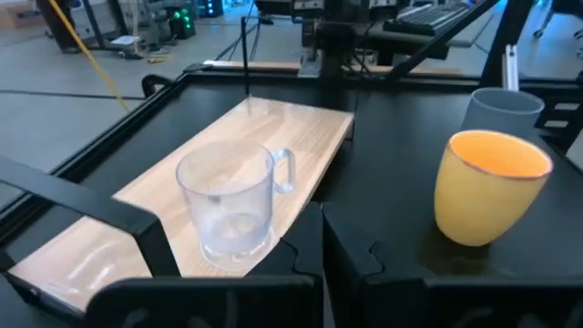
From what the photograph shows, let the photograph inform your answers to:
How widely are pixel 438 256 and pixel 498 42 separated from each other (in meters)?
0.58

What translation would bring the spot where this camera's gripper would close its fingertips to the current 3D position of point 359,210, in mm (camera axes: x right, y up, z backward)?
(72, -37, -263)

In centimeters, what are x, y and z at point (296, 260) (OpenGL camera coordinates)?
(0.1, -2.0, -6.4)

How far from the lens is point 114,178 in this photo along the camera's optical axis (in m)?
0.43

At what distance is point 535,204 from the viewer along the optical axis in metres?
0.38

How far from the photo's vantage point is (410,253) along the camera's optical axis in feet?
1.05

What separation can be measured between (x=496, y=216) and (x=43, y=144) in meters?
2.94

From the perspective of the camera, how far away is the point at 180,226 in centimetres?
28.9

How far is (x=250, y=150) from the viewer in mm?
249

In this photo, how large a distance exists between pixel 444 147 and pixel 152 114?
1.816 ft

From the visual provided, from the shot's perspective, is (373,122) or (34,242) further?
(373,122)

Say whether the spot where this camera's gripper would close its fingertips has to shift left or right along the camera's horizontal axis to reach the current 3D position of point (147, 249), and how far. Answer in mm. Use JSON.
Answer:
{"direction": "left", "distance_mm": 65}

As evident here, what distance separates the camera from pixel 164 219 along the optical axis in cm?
29.7

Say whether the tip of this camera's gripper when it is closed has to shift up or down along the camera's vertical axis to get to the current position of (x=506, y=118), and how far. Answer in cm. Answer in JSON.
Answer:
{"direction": "up", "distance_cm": 8.3}

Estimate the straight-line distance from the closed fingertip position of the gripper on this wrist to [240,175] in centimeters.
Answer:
14.9

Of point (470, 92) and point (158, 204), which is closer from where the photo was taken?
point (158, 204)

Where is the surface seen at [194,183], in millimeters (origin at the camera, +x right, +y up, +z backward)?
(-79, -13, -233)

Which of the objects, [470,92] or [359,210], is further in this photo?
[470,92]

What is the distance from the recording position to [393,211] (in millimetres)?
371

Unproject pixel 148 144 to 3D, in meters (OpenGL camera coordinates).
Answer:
(-0.248, 0.038, -0.501)

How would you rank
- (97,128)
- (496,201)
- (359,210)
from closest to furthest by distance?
(496,201) < (359,210) < (97,128)

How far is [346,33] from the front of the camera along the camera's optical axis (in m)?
0.65

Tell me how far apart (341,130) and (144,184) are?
28.1cm

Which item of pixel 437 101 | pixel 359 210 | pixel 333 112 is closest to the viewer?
pixel 359 210

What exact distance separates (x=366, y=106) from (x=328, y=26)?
0.641ft

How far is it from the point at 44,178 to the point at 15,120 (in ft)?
11.26

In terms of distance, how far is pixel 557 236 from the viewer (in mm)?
335
